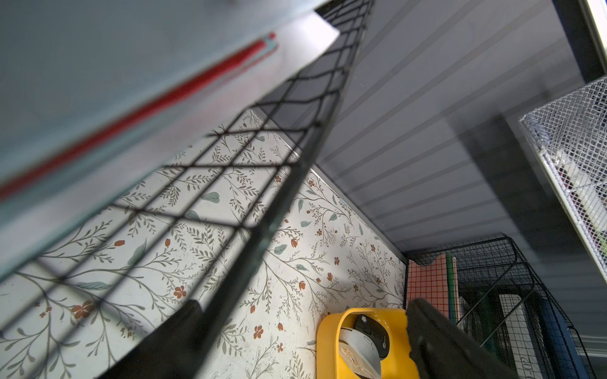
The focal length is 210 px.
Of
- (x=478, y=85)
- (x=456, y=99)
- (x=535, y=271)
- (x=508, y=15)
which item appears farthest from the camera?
(x=535, y=271)

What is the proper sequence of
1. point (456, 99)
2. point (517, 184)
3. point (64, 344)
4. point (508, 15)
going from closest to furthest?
point (64, 344) < point (508, 15) < point (456, 99) < point (517, 184)

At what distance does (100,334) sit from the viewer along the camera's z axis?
8.89 inches

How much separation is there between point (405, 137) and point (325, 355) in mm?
404

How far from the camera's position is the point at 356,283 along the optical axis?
0.484 metres

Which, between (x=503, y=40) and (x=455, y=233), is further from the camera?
(x=455, y=233)

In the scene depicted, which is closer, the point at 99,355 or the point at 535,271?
the point at 99,355

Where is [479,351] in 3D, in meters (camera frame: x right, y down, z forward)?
(0.054, 0.046, 0.064)

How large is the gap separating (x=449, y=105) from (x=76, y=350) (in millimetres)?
588

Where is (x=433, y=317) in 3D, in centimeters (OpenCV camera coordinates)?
(4.9, 4.5, 7.9)

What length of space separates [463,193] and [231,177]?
1.619 ft

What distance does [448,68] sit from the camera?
13.43 inches

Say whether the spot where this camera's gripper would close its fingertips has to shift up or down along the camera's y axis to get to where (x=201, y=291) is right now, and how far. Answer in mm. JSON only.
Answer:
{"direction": "down", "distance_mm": 84}

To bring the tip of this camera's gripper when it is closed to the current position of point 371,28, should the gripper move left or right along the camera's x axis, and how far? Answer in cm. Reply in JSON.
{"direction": "right", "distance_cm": 11.1}

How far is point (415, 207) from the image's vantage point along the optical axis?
0.543 metres

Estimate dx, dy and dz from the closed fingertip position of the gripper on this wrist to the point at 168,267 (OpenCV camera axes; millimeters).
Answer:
(-178, 48, 187)

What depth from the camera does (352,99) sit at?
1.402ft

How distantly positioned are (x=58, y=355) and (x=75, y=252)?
91 millimetres

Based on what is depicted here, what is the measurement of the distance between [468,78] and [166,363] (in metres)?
0.465

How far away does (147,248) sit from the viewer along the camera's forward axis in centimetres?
27.6

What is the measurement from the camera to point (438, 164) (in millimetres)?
447

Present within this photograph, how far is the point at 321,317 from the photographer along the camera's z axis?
39.9 centimetres

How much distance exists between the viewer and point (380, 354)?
1.282ft

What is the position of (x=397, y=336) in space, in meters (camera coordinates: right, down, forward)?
(0.209, 0.306, 0.470)

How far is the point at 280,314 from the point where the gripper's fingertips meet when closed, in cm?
29.7

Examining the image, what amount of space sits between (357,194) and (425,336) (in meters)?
0.518

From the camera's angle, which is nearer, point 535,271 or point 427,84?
point 427,84
